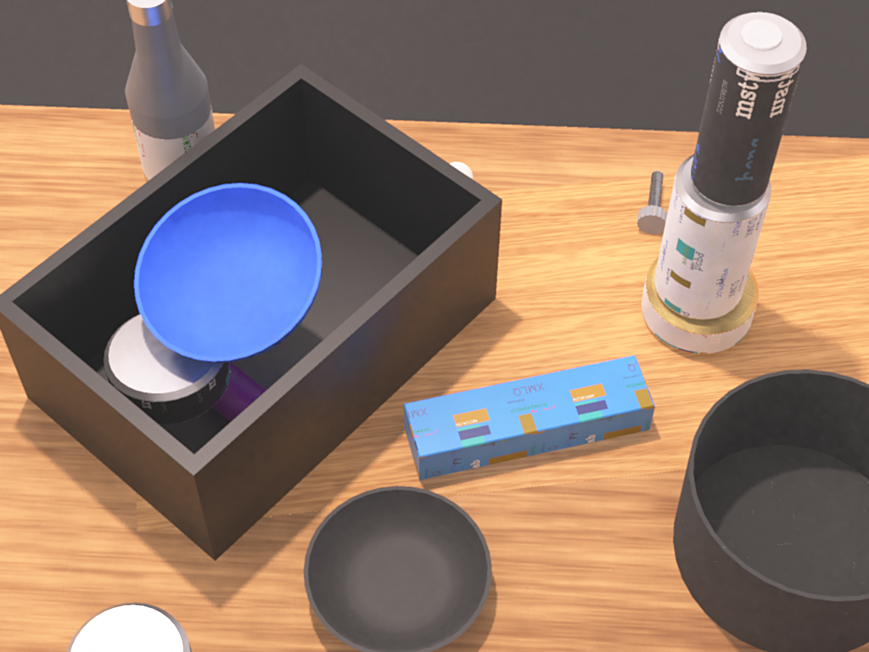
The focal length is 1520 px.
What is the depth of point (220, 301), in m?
1.08
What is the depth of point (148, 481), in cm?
103.7
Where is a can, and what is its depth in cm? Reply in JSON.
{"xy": [746, 112], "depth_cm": 95.0}
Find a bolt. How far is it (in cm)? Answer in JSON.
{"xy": [653, 211], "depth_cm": 119.9}
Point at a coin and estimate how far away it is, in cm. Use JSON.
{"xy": [761, 35], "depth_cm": 93.1}
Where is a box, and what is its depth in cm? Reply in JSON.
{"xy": [528, 417], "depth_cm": 107.6}
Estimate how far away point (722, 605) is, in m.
1.00
